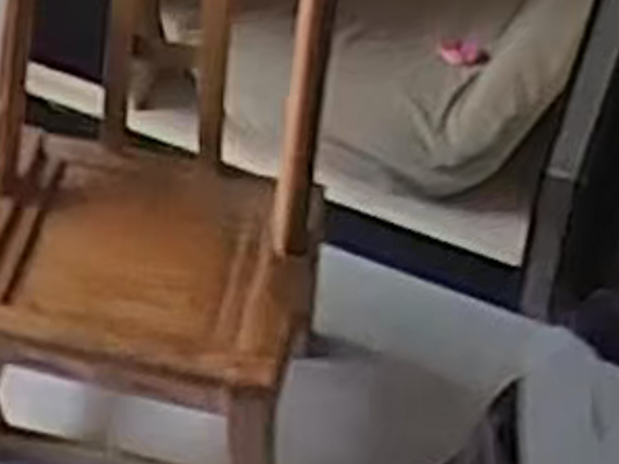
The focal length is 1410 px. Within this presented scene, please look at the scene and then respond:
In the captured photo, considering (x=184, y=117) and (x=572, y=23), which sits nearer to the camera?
(x=572, y=23)

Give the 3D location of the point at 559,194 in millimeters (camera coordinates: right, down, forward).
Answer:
(283, -44, 1641)

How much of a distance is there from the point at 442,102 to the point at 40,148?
469mm

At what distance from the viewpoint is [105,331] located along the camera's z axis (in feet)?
4.978

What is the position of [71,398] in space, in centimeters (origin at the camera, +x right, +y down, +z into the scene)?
(-30.9, 21.8, 182.8)

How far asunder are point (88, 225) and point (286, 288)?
22.7 cm

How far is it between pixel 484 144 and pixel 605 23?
0.721 feet

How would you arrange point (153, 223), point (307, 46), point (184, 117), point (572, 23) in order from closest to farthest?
point (307, 46) < point (153, 223) < point (572, 23) < point (184, 117)

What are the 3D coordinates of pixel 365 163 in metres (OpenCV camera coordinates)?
(0.066, -0.081, 1.672)

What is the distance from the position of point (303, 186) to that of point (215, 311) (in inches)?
6.89

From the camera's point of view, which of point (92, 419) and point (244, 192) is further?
point (92, 419)

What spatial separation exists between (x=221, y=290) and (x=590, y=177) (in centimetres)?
43.1

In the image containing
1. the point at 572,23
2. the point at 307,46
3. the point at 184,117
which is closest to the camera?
the point at 307,46

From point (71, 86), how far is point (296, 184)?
22.75 inches

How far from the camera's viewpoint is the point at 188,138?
192.7 centimetres

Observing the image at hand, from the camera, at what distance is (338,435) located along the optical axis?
1.832 m

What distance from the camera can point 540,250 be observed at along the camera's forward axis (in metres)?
1.720

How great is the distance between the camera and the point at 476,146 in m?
1.634

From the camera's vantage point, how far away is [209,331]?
150.3 centimetres

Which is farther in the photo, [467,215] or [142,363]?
[467,215]

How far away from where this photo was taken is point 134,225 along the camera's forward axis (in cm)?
154.2

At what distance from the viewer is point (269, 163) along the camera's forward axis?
1.937 metres

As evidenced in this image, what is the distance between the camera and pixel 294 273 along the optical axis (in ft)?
5.008
